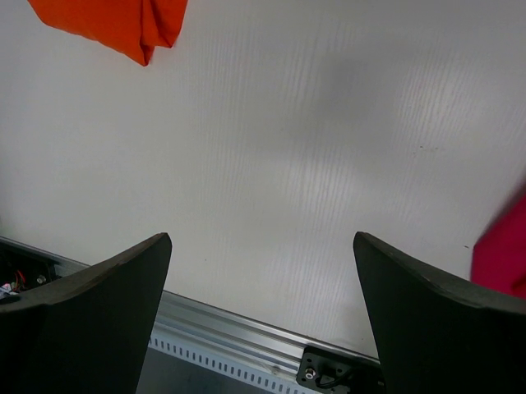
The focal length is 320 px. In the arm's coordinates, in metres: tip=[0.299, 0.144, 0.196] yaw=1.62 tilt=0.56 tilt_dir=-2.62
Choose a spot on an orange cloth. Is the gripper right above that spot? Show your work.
Orange cloth: pixel (130, 26)
Going straight down, the gripper lands at: (315, 148)
Error right in the image: about -0.167 m
Error up in the image: about 0.110 m
Image right, in the arm's axes = (cos(yaw), sin(yaw)) = (cos(1.62), sin(1.62)) = (-0.049, 0.999)
Image up, in the arm's axes = (-sin(yaw), cos(yaw)) = (-0.999, -0.049)
Move = error right * image right + error up * image up = -0.167 * (-0.049, 0.999) + 0.110 * (-0.999, -0.049) = (-0.102, -0.172) m
New position = tip + move = (0.299, 0.144) + (-0.102, -0.172) = (0.197, -0.028) m
Distance to move = sqrt((-0.102)^2 + (-0.172)^2) = 0.200 m
Lined up (within 0.02 m)? 0.200 >= 0.02, so no
